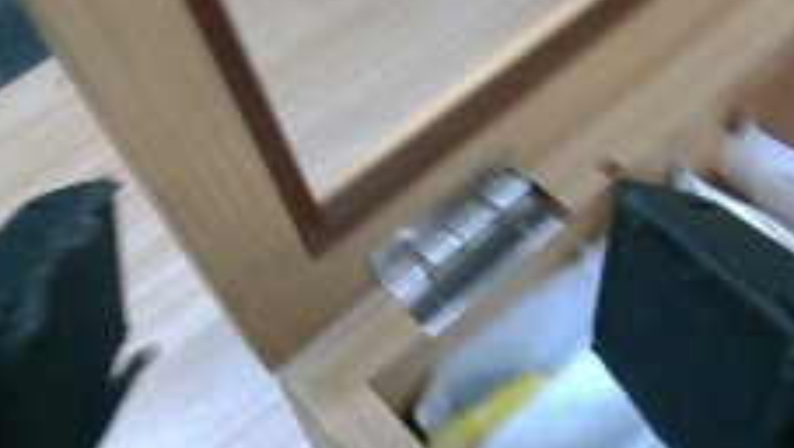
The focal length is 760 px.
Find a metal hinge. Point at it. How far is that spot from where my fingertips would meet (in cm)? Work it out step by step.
Where the fingertips would meet: at (380, 296), depth ≈ 11.2 cm
Metal hinge: at (442, 260), depth ≈ 15.1 cm
Ahead = object depth − fingertip depth = 15.1 − 11.2 = 3.9 cm
Right of the fingertips ≈ 1.6 cm
Down from the fingertips ≈ -0.5 cm
Straight-line distance = √(ahead² + right² + down²) = √(3.9² + 1.6² + (-0.5)²) = 4.2 cm
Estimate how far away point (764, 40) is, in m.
0.167
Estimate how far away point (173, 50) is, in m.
0.106
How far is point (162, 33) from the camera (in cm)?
10.4
